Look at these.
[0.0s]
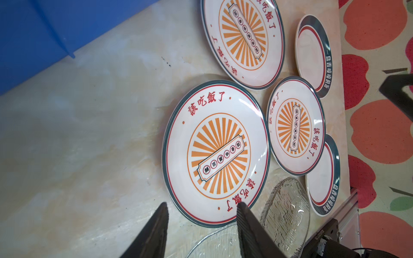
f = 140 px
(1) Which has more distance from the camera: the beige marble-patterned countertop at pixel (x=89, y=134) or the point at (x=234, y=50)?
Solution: the point at (x=234, y=50)
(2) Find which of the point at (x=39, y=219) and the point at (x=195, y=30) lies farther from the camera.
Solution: the point at (x=195, y=30)
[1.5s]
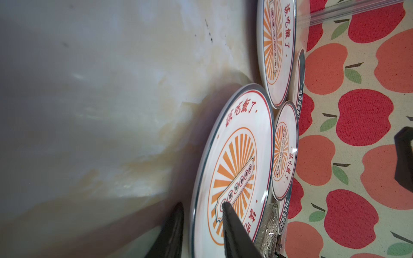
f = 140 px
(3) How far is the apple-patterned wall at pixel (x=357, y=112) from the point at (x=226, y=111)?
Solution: ~67.7 cm
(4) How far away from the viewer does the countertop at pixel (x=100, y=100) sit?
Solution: ~5.6 cm
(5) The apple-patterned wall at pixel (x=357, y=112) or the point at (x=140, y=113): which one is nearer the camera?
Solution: the point at (x=140, y=113)
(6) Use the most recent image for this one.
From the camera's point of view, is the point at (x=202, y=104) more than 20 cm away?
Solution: no
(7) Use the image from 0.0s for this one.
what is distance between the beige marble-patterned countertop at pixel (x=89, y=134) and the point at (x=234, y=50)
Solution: ~21.3 cm
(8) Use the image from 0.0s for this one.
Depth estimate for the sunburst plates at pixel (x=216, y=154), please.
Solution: ~20.4 cm
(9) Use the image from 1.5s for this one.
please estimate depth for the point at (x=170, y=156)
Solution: ~8.7 cm
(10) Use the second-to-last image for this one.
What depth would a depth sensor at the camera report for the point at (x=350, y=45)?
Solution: ~50.1 cm
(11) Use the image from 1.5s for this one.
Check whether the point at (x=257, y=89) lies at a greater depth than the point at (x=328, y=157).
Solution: no
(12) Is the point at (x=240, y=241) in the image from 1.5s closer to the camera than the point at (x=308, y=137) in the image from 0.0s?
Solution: yes
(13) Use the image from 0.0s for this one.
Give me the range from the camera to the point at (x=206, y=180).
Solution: ~19.6 cm
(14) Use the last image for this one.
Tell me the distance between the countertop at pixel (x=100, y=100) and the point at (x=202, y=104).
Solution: ~6.2 cm
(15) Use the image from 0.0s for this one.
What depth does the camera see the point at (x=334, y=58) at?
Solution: ~44.0 cm
